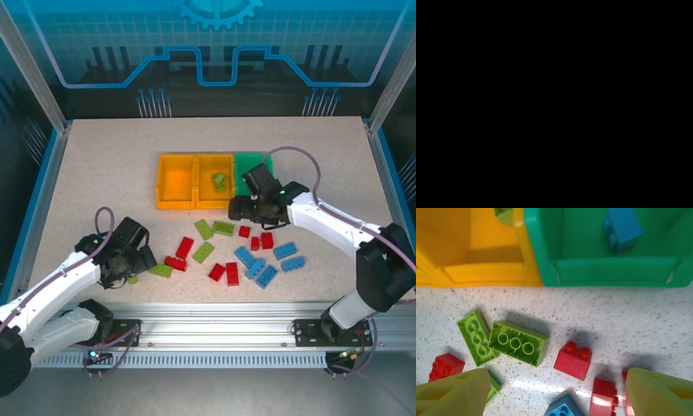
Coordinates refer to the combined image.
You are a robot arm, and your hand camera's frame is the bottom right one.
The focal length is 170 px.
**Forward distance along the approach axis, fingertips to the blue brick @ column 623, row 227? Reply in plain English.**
The remaining forward travel before the fingers are even with the blue brick @ column 623, row 227 is 88mm.

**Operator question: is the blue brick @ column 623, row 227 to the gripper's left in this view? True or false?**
False.

